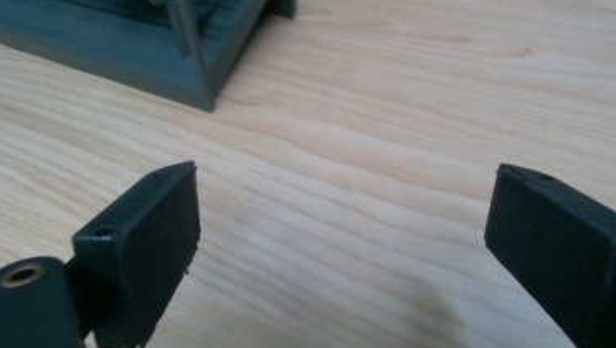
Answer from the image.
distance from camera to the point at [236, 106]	17.3 cm
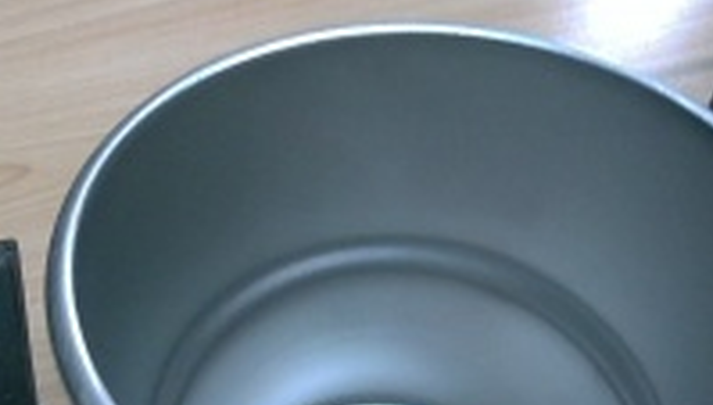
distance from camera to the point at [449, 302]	12.2 cm
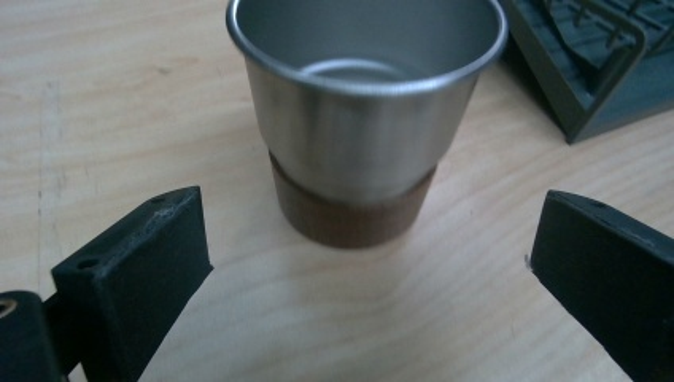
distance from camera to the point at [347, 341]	12.4 cm
